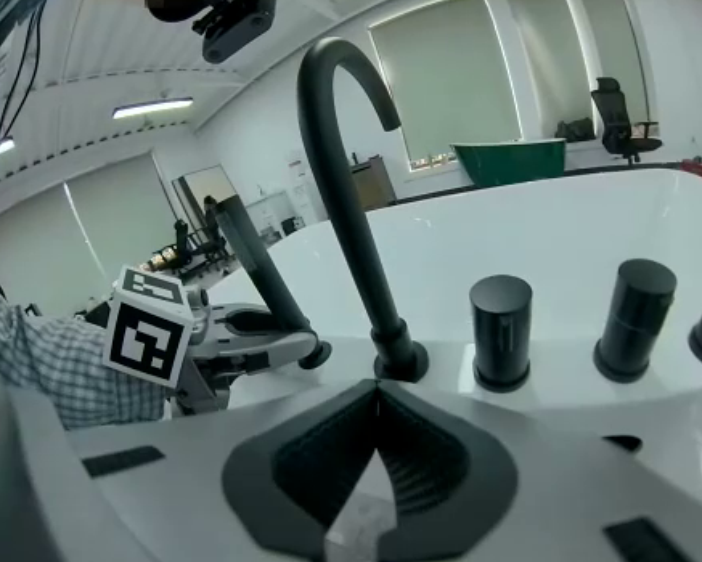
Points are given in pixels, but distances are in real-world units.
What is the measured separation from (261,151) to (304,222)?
155.0cm

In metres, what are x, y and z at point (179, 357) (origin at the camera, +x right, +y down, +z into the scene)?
(-0.148, 0.068, 0.185)

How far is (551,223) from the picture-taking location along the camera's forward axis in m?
0.38

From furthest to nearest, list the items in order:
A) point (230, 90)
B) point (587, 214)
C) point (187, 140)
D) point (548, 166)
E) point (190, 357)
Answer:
point (187, 140)
point (230, 90)
point (548, 166)
point (587, 214)
point (190, 357)

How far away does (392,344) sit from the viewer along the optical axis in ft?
0.59

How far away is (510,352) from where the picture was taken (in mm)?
154

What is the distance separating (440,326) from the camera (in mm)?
300

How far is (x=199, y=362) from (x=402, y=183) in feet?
11.77

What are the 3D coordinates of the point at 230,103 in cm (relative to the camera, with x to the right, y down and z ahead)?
(-231.4, -318.6, 356.0)

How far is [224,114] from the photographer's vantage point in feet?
12.27

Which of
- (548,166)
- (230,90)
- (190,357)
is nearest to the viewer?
(190,357)

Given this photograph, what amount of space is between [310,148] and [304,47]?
4234 mm

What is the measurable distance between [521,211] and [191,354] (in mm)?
644

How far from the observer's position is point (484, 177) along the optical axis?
2289 millimetres

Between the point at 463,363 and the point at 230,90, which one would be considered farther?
the point at 230,90

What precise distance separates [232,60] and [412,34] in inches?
103.49

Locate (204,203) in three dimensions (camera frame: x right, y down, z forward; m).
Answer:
(-2.346, -1.181, 3.446)

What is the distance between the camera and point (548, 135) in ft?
6.89

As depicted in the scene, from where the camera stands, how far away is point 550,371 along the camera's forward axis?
6.56 inches

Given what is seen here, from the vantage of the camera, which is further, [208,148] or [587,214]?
[208,148]

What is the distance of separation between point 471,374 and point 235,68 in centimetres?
471.3

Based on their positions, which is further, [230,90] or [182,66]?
[230,90]

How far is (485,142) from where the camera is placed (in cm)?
258.7
